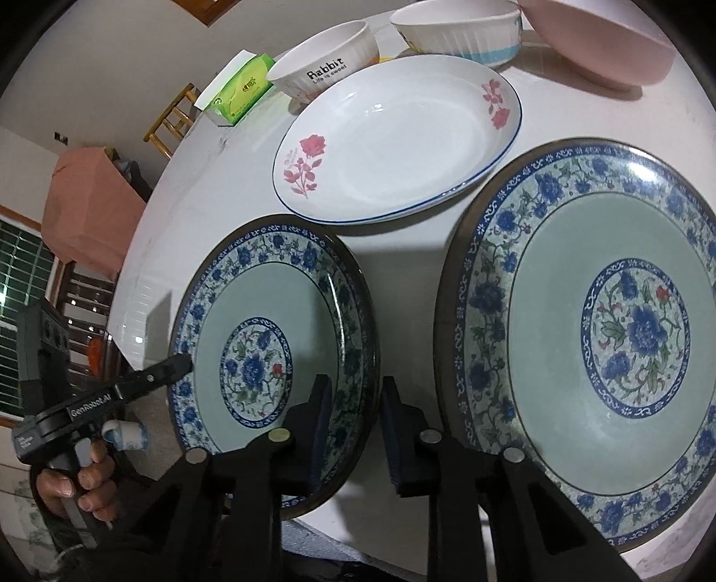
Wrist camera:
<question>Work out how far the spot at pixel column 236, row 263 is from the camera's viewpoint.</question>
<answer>That's 17.0cm.</answer>
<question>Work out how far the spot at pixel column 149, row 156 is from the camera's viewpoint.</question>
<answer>That's 142.3cm.</answer>
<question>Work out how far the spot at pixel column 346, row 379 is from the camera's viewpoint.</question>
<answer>That's 11.7cm.</answer>
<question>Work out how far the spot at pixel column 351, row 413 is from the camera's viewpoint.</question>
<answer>That's 10.8cm.</answer>
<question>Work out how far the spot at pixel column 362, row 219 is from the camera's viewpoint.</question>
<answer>That's 12.7cm.</answer>
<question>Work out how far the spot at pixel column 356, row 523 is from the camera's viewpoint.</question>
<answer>That's 11.0cm.</answer>
